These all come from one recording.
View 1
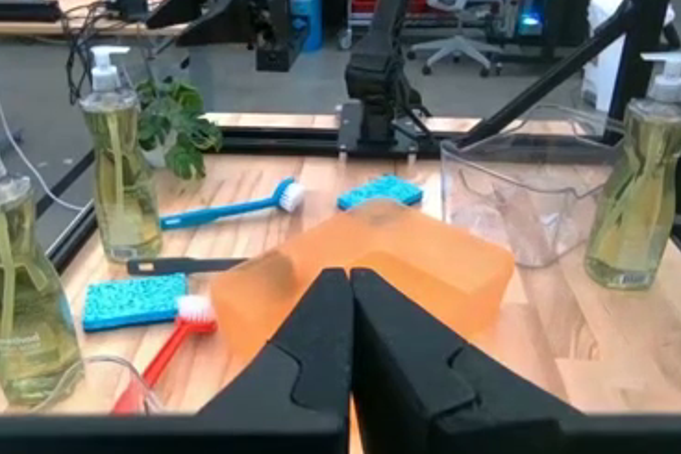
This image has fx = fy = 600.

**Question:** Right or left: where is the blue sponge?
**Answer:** Left.

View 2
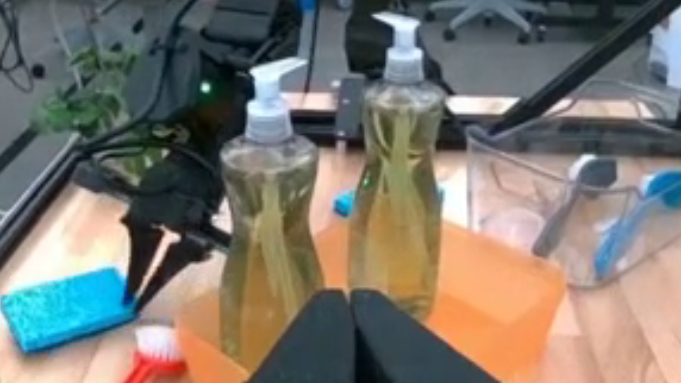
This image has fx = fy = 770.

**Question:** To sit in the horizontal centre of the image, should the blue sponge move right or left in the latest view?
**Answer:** Right.

